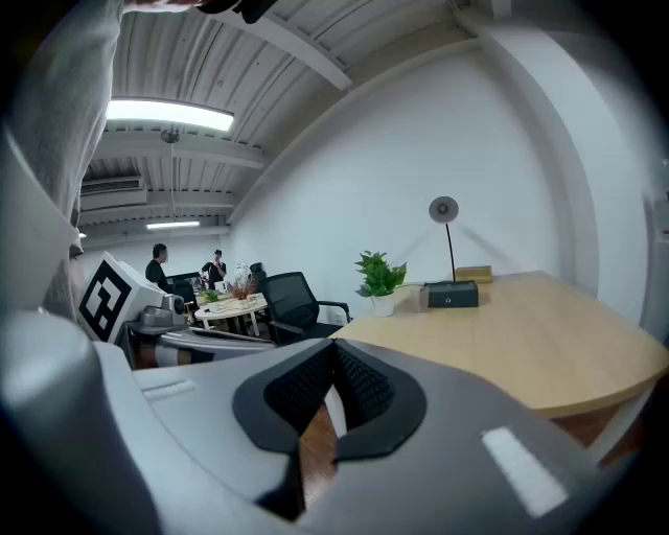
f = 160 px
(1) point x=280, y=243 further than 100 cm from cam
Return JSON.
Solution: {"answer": true}
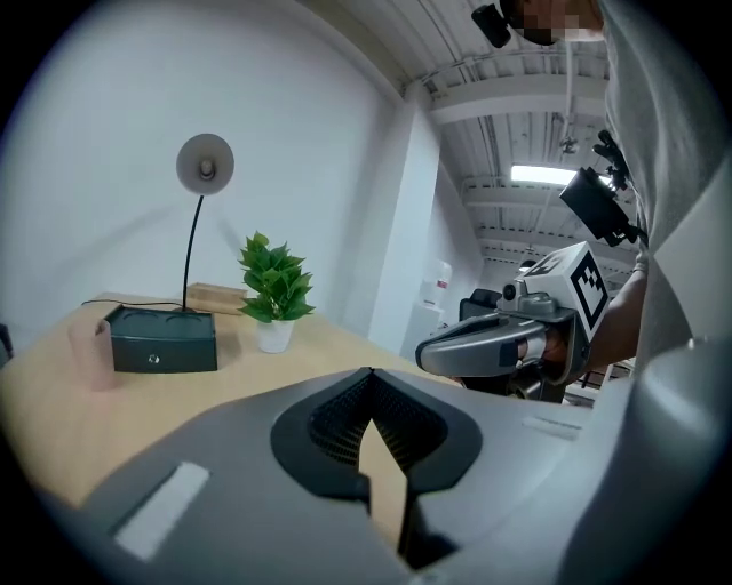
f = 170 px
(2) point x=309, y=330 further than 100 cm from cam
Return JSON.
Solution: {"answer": false}
